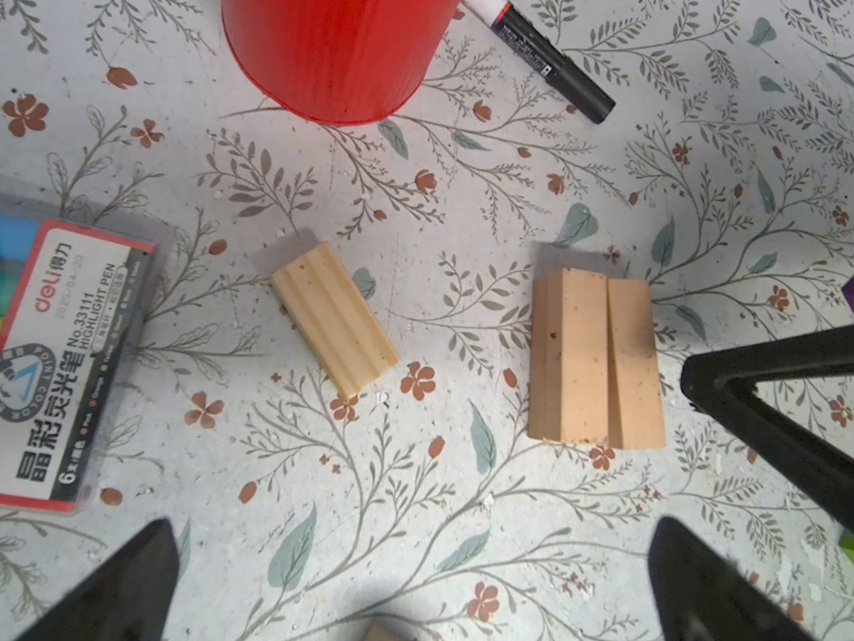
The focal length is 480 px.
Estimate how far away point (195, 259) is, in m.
0.208
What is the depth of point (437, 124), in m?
0.255
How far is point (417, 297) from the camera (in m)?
0.234
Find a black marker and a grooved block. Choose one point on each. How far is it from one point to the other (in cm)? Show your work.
Black marker: at (485, 0), depth ≈ 26.2 cm
Grooved block: at (329, 310), depth ≈ 20.6 cm
Difference in the image plane ≈ 17.2 cm
Depth difference = 26.2 − 20.6 = 5.6 cm
Total distance = √(difference in the image plane² + depth difference²) = √(17.2² + 5.6²) = 18.1 cm
